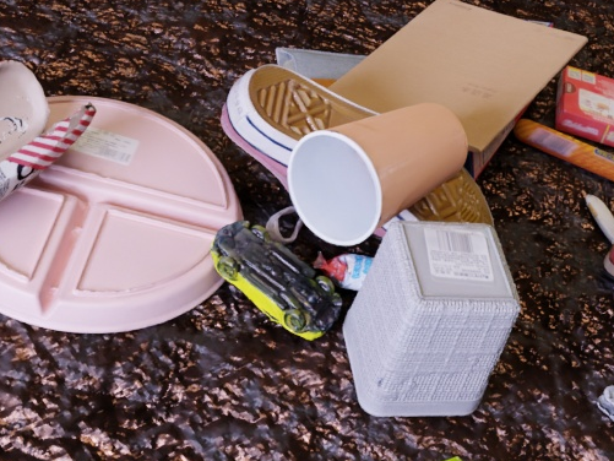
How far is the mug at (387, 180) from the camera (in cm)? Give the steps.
Endpoints: (289, 196), (468, 148)
Physical size ≈ 12.8 cm
Size in the image = √((468 − 289)² + (196 − 148)²) = 185 px
Focal length ≈ 1120 px
Depth = focal length × physical size / size in the image = 1120 × 12.8 / 185 = 77.5 cm
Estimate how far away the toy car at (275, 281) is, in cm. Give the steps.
Endpoints: (216, 234), (335, 323)
Physical size ≈ 10.6 cm
Size in the image = √((335 − 216)² + (323 − 234)²) = 149 px
Depth = focal length × physical size / size in the image = 1120 × 10.6 / 149 = 79.7 cm
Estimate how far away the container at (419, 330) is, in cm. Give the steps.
Endpoints: (431, 221), (431, 416)
Physical size ≈ 13.3 cm
Size in the image = 416 − 221 = 195 px
Depth = focal length × physical size / size in the image = 1120 × 13.3 / 195 = 76.4 cm
